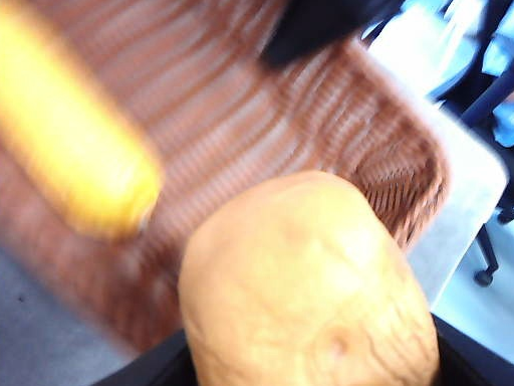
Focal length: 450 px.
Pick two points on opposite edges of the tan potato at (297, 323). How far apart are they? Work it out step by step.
Physical size ≈ 6.7 cm
Edge pixels: (185, 327), (432, 319)
Size in the image = √((432 - 185)² + (327 - 319)²) = 247 px
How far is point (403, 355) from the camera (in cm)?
11.5
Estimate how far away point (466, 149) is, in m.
0.68
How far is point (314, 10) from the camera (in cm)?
22.3
